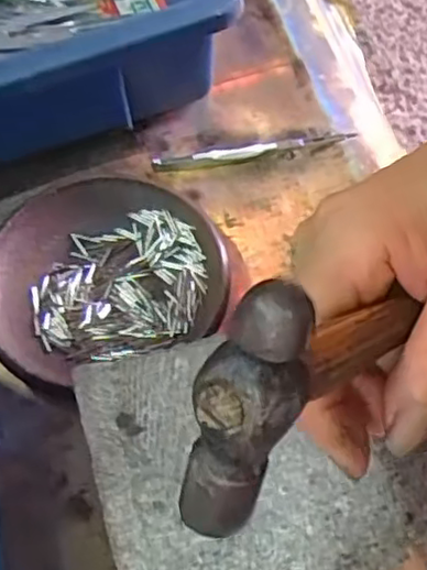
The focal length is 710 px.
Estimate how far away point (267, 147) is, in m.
0.38
